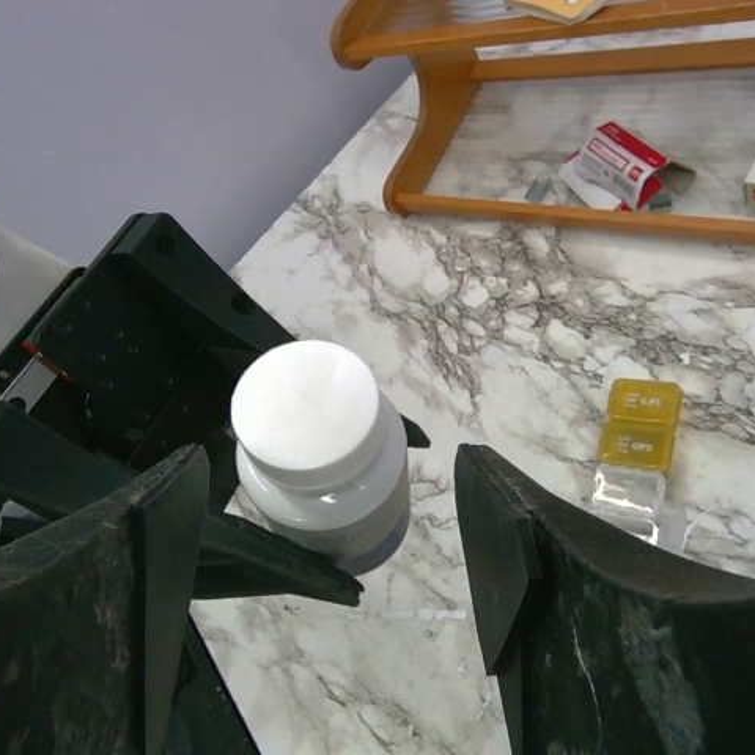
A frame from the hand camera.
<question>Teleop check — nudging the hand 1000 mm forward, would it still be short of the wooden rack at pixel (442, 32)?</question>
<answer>No.</answer>
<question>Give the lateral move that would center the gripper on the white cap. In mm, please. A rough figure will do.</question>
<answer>Left by 7 mm.</answer>
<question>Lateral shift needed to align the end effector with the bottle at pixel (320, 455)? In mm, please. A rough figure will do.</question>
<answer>Left by 3 mm.</answer>
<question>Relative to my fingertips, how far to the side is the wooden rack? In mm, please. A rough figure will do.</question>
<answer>Right by 72 mm.</answer>
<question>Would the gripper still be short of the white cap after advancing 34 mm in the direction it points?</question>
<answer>No.</answer>
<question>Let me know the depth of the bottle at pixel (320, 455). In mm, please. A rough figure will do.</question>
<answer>150 mm.</answer>
